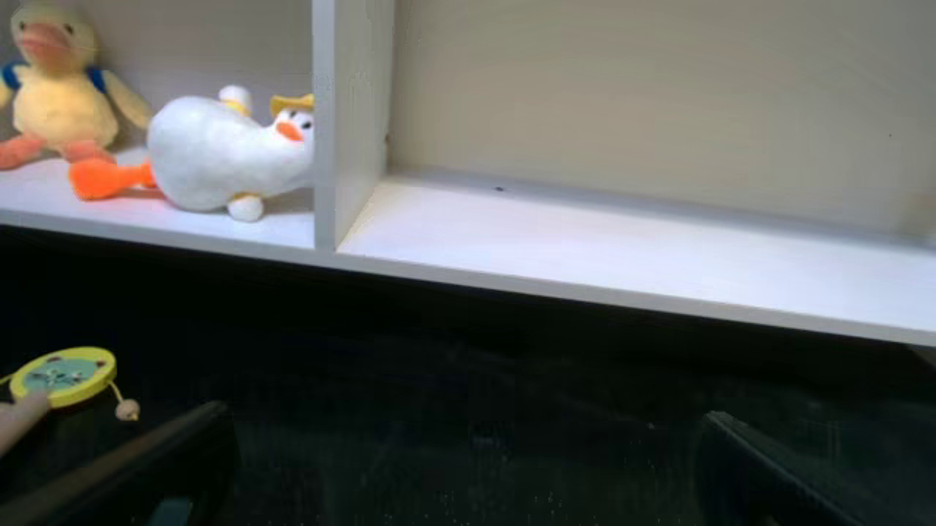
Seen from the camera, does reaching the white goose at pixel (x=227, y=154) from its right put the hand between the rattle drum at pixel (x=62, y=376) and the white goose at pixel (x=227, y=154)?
no
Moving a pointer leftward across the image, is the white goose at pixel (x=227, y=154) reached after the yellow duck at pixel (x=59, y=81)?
no
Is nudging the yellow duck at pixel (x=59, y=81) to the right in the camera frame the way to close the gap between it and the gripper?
yes
